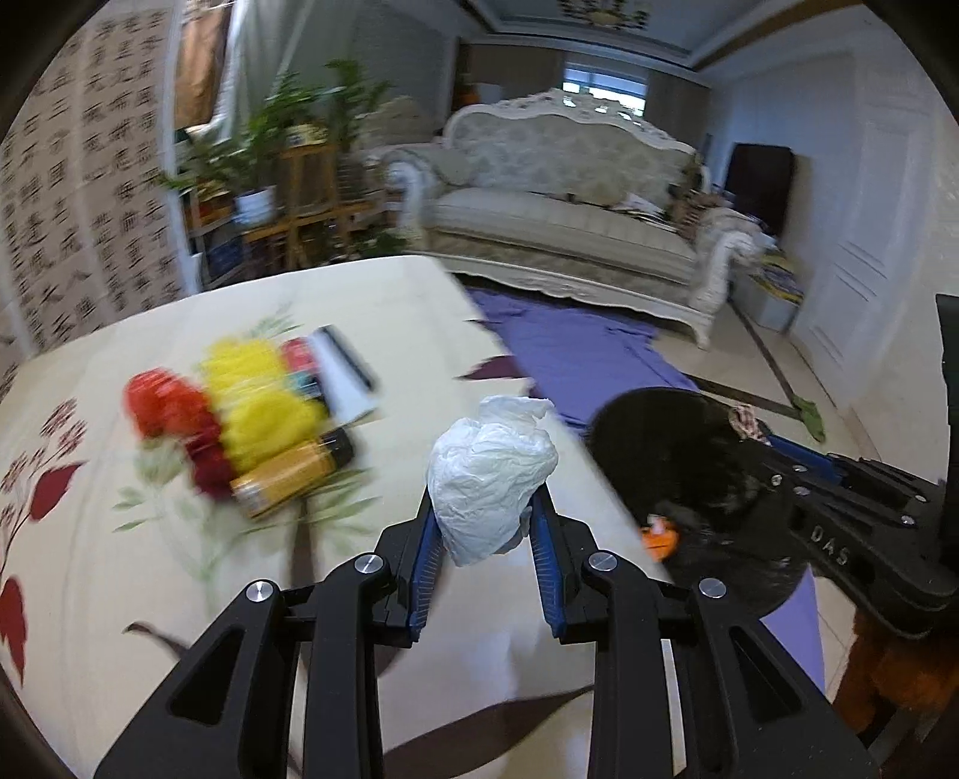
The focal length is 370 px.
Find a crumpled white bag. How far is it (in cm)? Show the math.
Location: (488, 474)
Edges: (427, 486), (551, 473)
Size in the image = sqrt((551 - 427)^2 + (486 - 473)^2) = 125 px
True size: about 3.6 cm
Distance = focal length * true size / size in the image = 370 * 3.6 / 125 = 10.7 cm
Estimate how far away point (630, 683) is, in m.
0.044
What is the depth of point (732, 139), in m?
2.776
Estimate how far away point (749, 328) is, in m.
1.932
